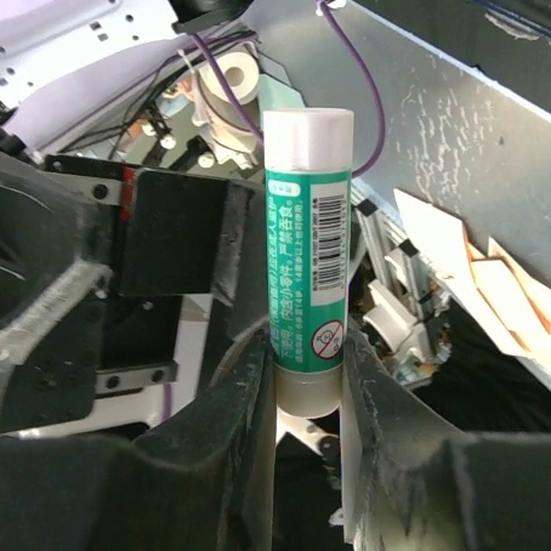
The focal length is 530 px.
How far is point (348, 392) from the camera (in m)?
0.094
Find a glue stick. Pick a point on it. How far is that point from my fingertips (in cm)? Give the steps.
Where the fingertips would meet: pixel (310, 330), depth ~ 14.9 cm
Glue stick: pixel (306, 132), depth ~ 10.8 cm
Forward = object depth - fingertip depth = 10.8 - 14.9 = -4.1 cm
Right of the fingertips ~ -0.1 cm
Down from the fingertips ~ -4.6 cm
Total distance = sqrt(forward**2 + right**2 + down**2) = sqrt((-4.1)**2 + (-0.1)**2 + (-4.6)**2) = 6.2 cm
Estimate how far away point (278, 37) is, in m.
0.736
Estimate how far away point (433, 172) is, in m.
0.592
